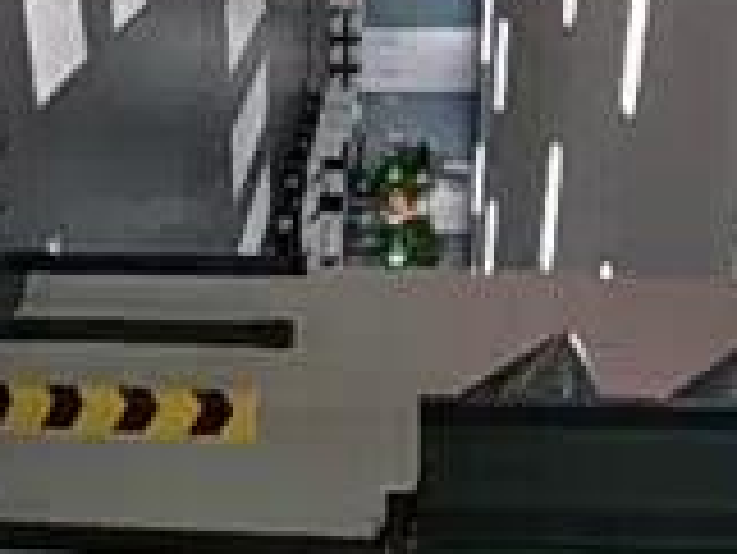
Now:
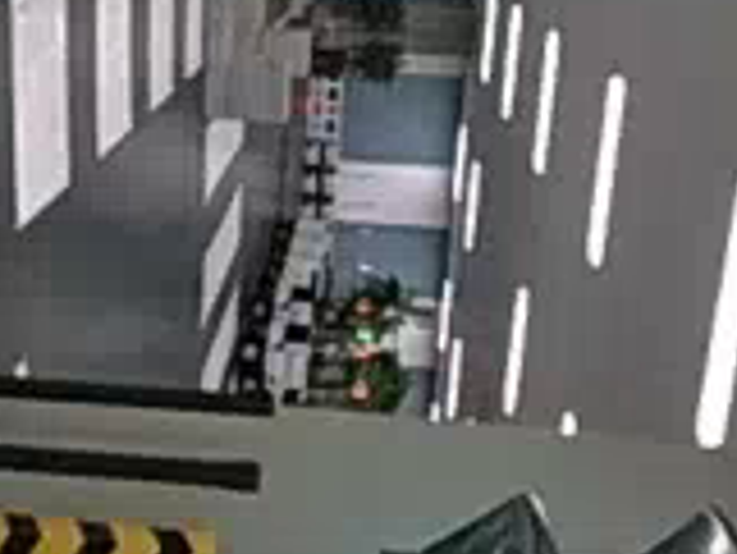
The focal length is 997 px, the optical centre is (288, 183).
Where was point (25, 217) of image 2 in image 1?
[44, 94]
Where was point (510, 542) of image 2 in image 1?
[548, 380]
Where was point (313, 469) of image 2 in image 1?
[351, 324]
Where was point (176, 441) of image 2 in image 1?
[211, 306]
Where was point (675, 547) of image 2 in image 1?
[718, 376]
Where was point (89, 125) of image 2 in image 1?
out of view
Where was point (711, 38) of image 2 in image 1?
out of view
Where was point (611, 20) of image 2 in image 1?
out of view
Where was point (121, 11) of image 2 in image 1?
out of view
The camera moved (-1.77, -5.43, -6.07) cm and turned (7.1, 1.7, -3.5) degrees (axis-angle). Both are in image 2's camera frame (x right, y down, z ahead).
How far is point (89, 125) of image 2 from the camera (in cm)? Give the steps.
Same point in image 1: out of view, so can't triangulate
Estimated depth ≈ 391.6 cm
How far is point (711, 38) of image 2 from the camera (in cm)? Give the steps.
Same point in image 1: out of view, so can't triangulate
Estimated depth ≈ 467.2 cm
